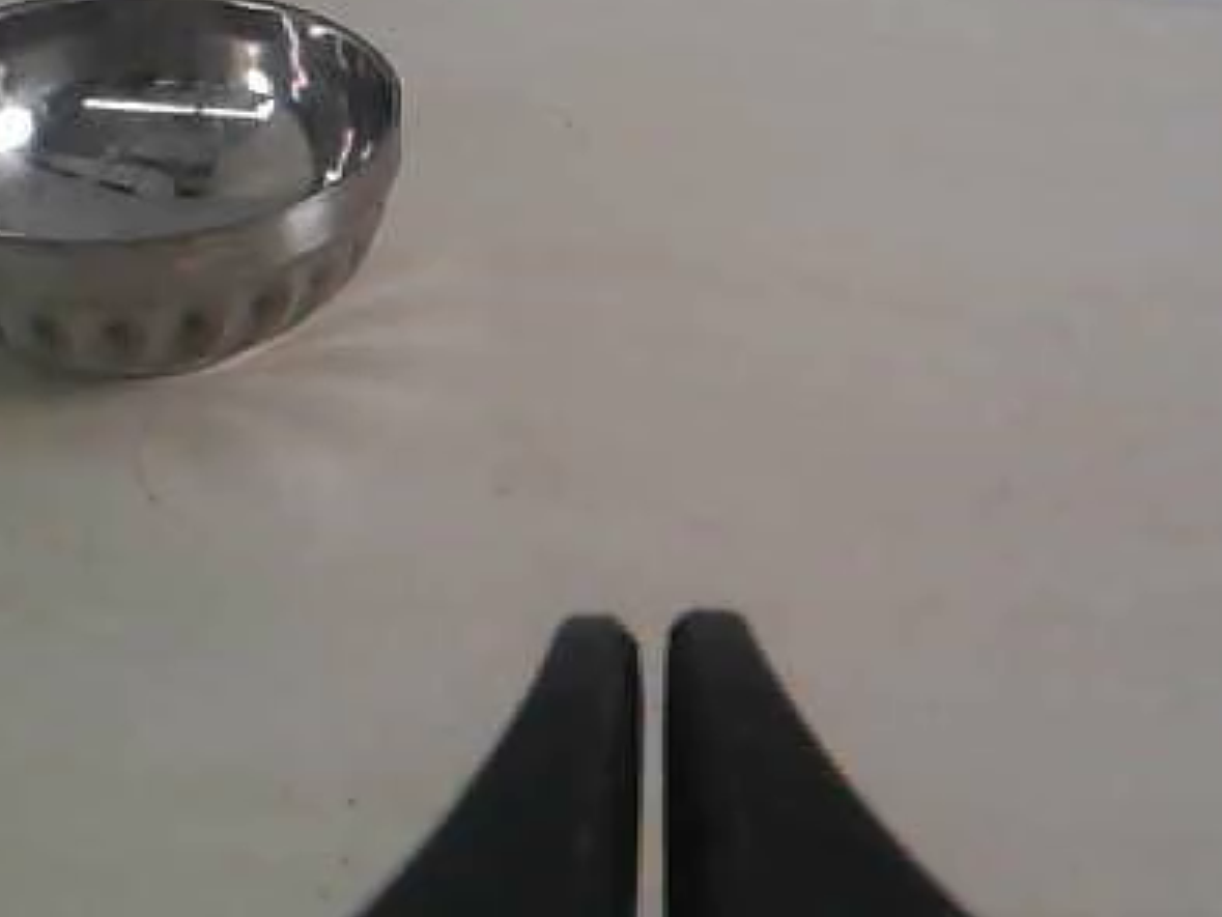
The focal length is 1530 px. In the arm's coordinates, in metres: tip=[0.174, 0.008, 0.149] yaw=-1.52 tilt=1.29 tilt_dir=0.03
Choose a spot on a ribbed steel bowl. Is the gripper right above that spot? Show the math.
Ribbed steel bowl: at (122, 175)
Going straight down, the gripper lands: below the picture
Gap right in the picture ~ -0.140 m
Gap up in the picture ~ 0.294 m
Picture right, in the arm's axes = (cos(yaw), sin(yaw)) = (cos(-1.52), sin(-1.52)) = (0.051, -0.999)
Picture up, in the arm's axes = (-sin(yaw), cos(yaw)) = (0.999, 0.051)
Move = gap right * picture right + gap up * picture up = -0.140 * (0.051, -0.999) + 0.294 * (0.999, 0.051) = (0.287, 0.155) m
New position = tip + move = (0.174, 0.008) + (0.287, 0.155) = (0.461, 0.163) m
Distance to move = sqrt(0.287**2 + 0.155**2) = 0.326 m
Lined up (within 0.02 m)? 0.326 >= 0.02, so no
